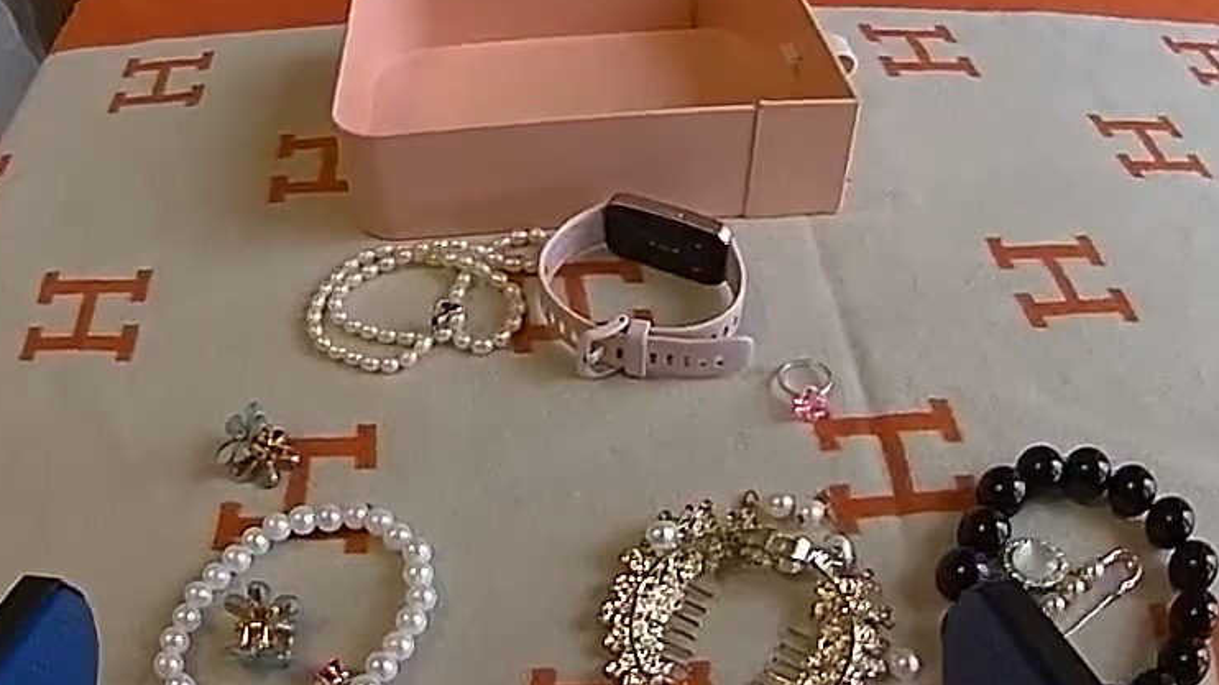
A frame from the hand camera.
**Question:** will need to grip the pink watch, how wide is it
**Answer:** 0.069 metres

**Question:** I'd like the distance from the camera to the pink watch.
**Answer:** 0.328 metres

